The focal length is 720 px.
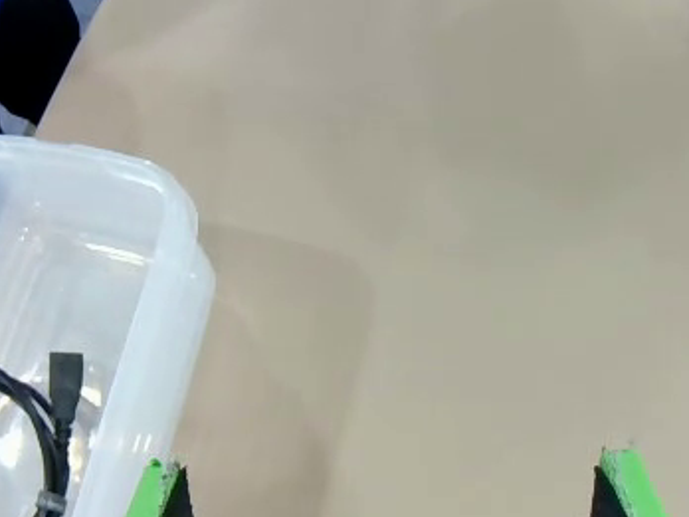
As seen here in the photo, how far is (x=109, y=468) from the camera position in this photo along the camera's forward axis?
1.112 ft

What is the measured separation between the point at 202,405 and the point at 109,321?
91mm

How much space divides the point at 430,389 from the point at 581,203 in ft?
0.52

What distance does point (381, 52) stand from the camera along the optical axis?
1.732 ft

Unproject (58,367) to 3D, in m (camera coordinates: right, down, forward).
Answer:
(-0.185, 0.068, 0.436)

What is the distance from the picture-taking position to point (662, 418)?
15.73 inches

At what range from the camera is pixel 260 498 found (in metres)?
0.43

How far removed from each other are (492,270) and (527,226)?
0.126 feet

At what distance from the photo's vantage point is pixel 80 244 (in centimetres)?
50.3

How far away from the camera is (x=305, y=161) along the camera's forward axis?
505mm

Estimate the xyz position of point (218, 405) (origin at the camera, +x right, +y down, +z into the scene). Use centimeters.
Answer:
(-8.2, 9.4, 45.3)

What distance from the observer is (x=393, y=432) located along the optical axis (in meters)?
0.43

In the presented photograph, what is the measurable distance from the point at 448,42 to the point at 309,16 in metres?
0.11

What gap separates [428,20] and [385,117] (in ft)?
0.31

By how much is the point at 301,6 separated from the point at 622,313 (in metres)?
0.34

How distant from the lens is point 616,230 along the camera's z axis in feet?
1.47

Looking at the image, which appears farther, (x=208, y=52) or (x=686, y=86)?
(x=208, y=52)

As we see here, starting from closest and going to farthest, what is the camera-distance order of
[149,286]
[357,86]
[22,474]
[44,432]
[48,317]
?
[149,286] → [44,432] → [22,474] → [48,317] → [357,86]

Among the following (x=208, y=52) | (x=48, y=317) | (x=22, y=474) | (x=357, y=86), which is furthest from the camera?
(x=208, y=52)

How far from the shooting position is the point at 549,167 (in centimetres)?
47.1

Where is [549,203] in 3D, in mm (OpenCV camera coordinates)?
(135, -37, 462)

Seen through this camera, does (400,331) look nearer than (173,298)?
No

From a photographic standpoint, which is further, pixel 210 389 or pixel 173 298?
pixel 210 389
